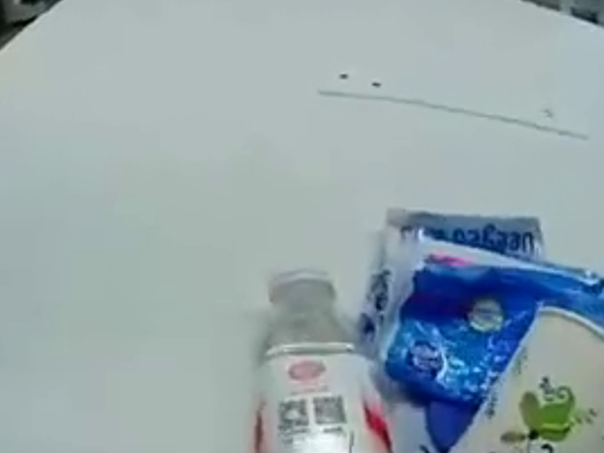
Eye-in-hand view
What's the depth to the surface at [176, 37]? About 0.543 metres.
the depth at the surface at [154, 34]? About 0.552 metres.
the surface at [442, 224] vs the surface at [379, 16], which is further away The surface at [379, 16].
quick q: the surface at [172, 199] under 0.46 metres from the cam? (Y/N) Y.
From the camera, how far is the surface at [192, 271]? About 0.282 metres.
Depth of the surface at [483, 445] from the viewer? About 0.153 metres.
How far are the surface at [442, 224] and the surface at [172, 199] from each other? About 0.183 metres.
